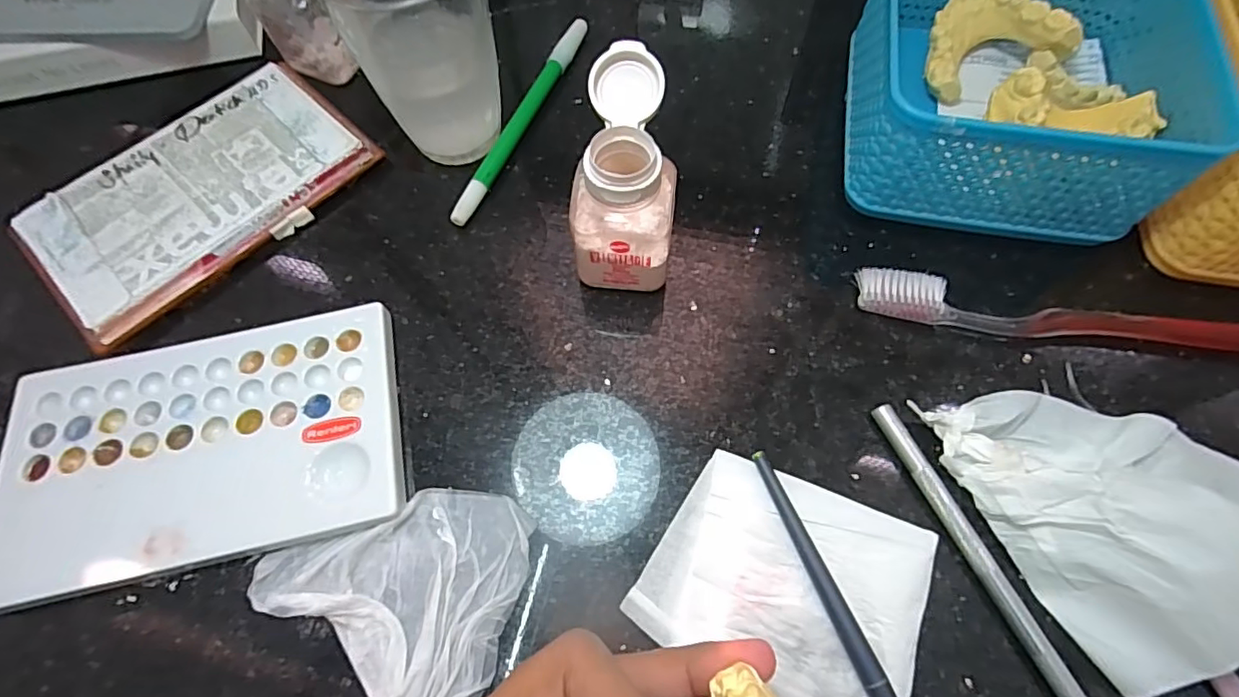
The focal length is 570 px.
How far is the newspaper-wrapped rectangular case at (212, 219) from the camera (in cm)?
28.0
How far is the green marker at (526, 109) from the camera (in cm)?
29.9
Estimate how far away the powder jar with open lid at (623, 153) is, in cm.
24.0
